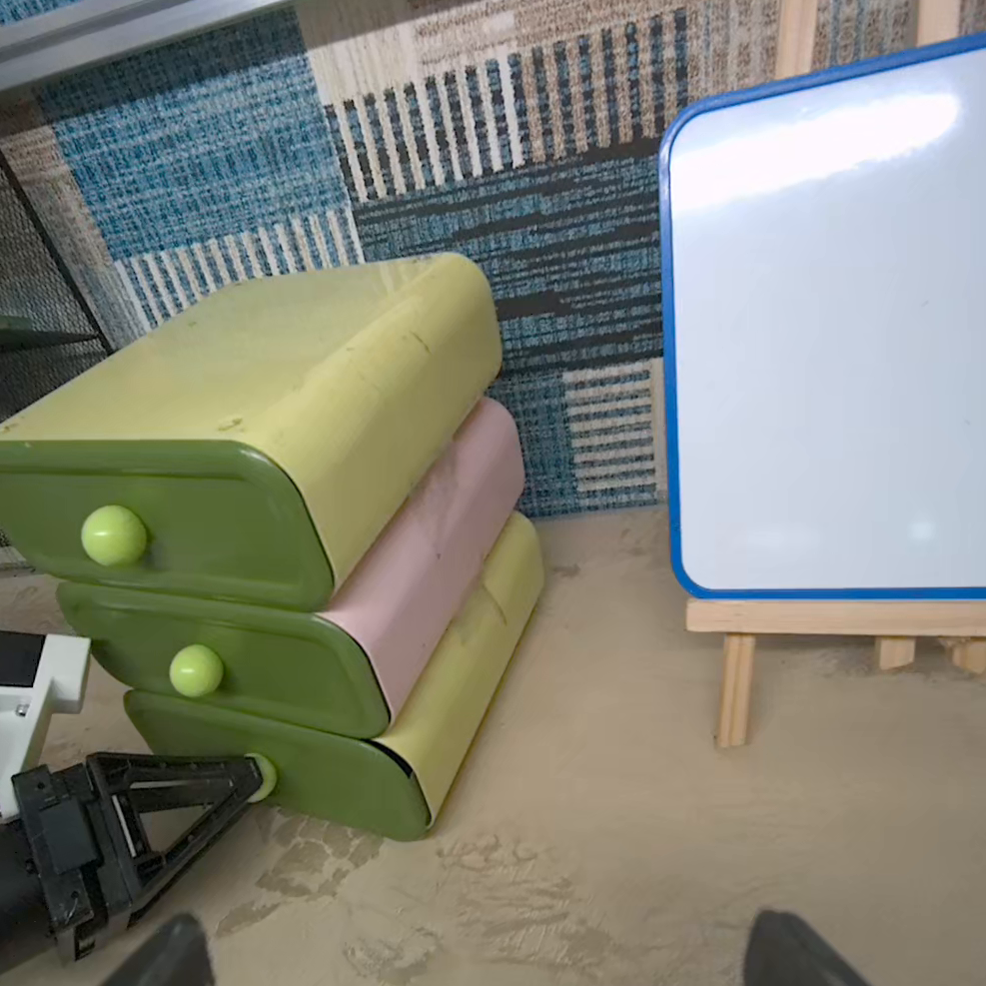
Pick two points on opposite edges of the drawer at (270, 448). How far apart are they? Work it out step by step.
True span ≈ 25.5 cm
Endpoints: (61, 576), (494, 312)
Span in the image = √((494 - 61)² + (576 - 312)²) = 507 px
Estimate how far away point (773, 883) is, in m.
0.31
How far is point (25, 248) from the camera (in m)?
0.56
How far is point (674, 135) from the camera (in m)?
0.30
